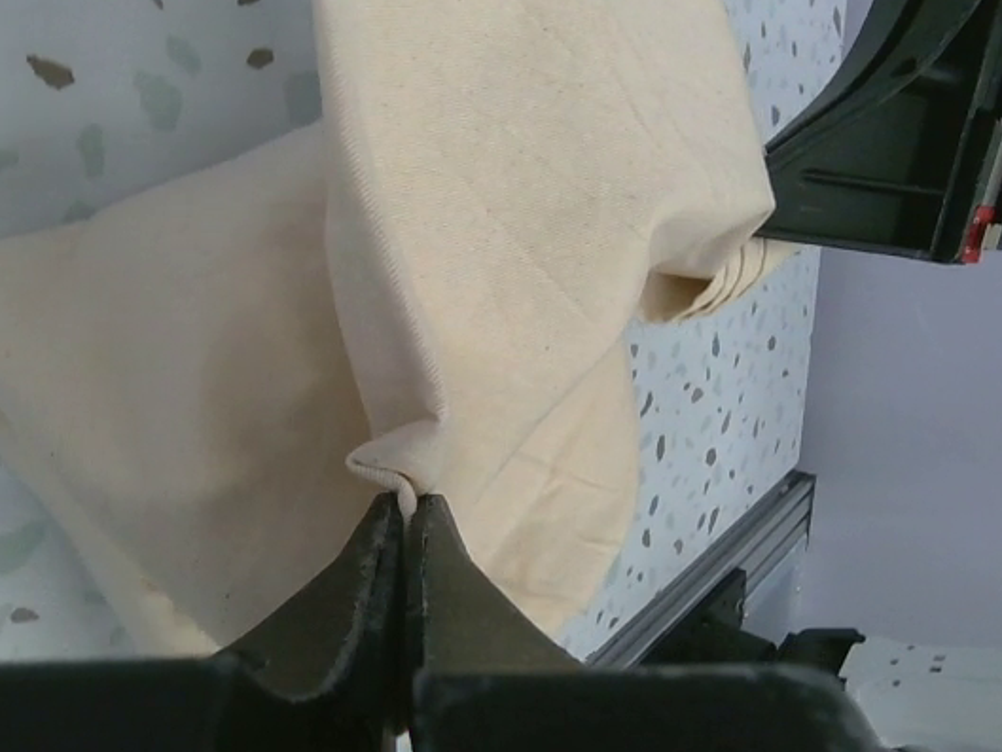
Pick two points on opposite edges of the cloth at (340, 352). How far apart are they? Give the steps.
True span: about 24.2 cm
Opposite edges: (84, 556), (733, 42)
Span in pixels = sqrt((733 - 84)^2 + (556 - 42)^2) = 828 px
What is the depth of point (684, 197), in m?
0.18
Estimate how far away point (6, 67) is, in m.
0.20
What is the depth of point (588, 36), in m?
0.17
